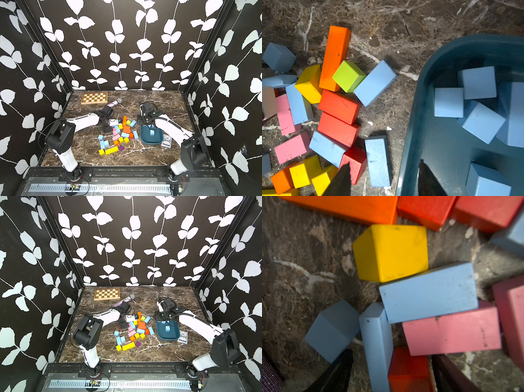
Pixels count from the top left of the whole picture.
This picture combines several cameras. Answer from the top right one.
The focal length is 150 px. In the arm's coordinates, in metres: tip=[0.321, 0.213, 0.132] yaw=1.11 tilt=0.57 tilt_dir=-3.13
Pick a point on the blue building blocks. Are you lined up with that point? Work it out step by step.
Blue building blocks: at (480, 120)
Where the gripper would land: (407, 127)
Offset right in the picture ≈ 0.080 m
Offset up in the picture ≈ 0.019 m
Picture right, in the arm's axes = (cos(yaw), sin(yaw)) = (cos(1.11), sin(1.11)) = (0.445, 0.896)
Picture up, in the arm's axes = (-sin(yaw), cos(yaw)) = (-0.896, 0.445)
Move = offset right * picture right + offset up * picture up = 0.080 * (0.445, 0.896) + 0.019 * (-0.896, 0.445) = (0.019, 0.080) m
Target = tip + move = (0.321, 0.213) + (0.019, 0.080) = (0.340, 0.293) m
Distance to move = sqrt(0.019^2 + 0.080^2) = 0.082 m
Lined up (within 0.02 m)? 0.082 >= 0.02, so no
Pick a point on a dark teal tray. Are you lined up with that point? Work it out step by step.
Dark teal tray: at (519, 42)
Where the gripper would land: (407, 127)
Offset right in the picture ≈ 0.097 m
Offset up in the picture ≈ 0.084 m
Picture right, in the arm's axes = (cos(yaw), sin(yaw)) = (cos(1.11), sin(1.11)) = (0.445, 0.896)
Picture up, in the arm's axes = (-sin(yaw), cos(yaw)) = (-0.896, 0.445)
Move = offset right * picture right + offset up * picture up = 0.097 * (0.445, 0.896) + 0.084 * (-0.896, 0.445) = (-0.032, 0.124) m
Target = tip + move = (0.321, 0.213) + (-0.032, 0.124) = (0.289, 0.337) m
Distance to move = sqrt((-0.032)^2 + 0.124^2) = 0.128 m
Lined up (within 0.02 m)? 0.128 >= 0.02, so no
